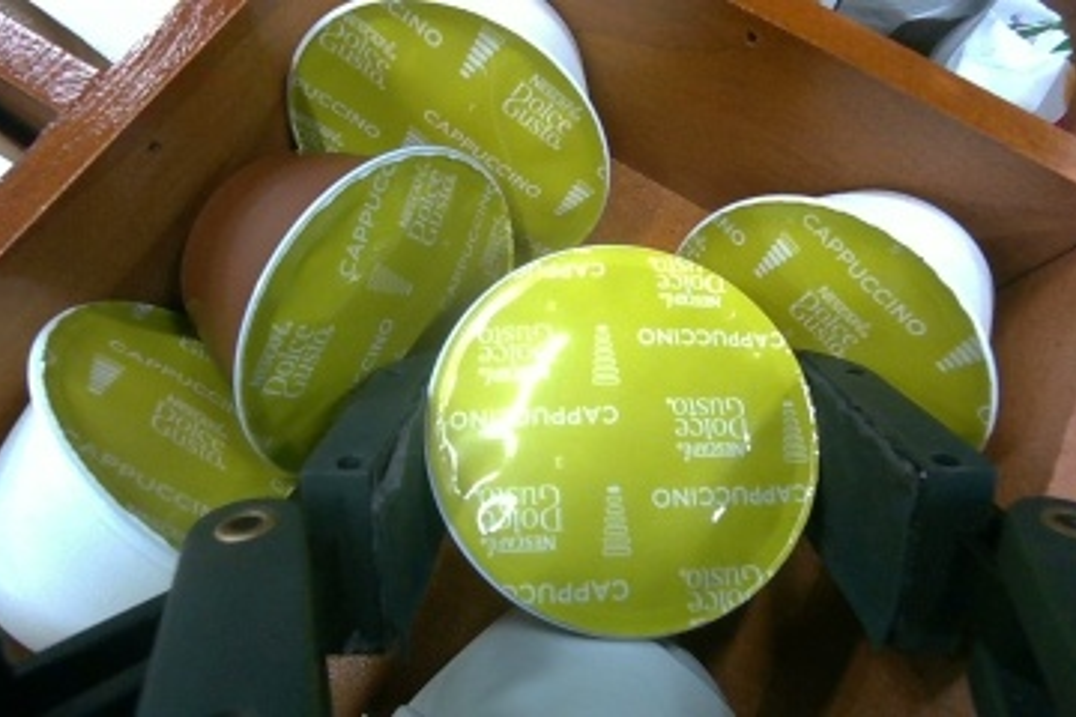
will need to grip the round yellow-green foil-lidded coffee capsule located at <623, 425>, how wide is it
Roughly is fine. 47 mm
I'd like the distance from the camera to the round yellow-green foil-lidded coffee capsule located at <623, 425>. Roughly is fine. 75 mm
